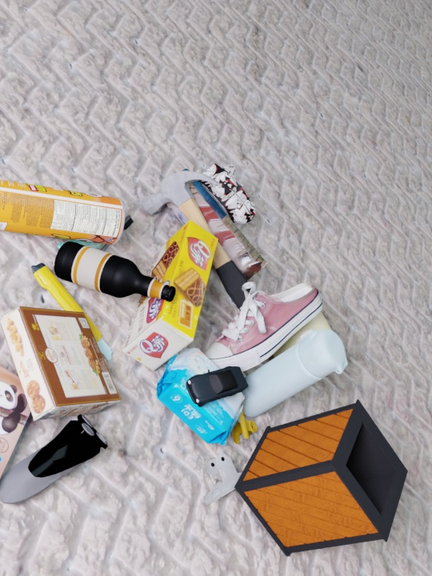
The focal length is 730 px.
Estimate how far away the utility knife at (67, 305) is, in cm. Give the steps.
Edge pixels: (34, 265), (111, 357)
True size across the line of sight: about 17.7 cm
Apparent size = sqrt((111 - 34)^2 + (357 - 265)^2) = 120 px
Distance = focal length * true size / apparent size = 730 * 17.7 / 120 = 107.7 cm
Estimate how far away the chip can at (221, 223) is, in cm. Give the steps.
Edge pixels: (194, 179), (256, 274)
True size across the line of sight: about 20.5 cm
Apparent size = sqrt((256 - 194)^2 + (274 - 179)^2) = 113 px
Distance = focal length * true size / apparent size = 730 * 20.5 / 113 = 132.4 cm
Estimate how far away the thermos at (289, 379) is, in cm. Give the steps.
Edge pixels: (243, 394), (343, 343)
True size across the line of sight: about 17.5 cm
Apparent size = sqrt((343 - 243)^2 + (394 - 343)^2) = 112 px
Distance = focal length * true size / apparent size = 730 * 17.5 / 112 = 114.1 cm
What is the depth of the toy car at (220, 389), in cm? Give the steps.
Edge pixels: (189, 393), (243, 374)
True size across the line of sight: about 8.5 cm
Apparent size = sqrt((243 - 189)^2 + (393 - 374)^2) = 57 px
Distance = focal length * true size / apparent size = 730 * 8.5 / 57 = 108.9 cm
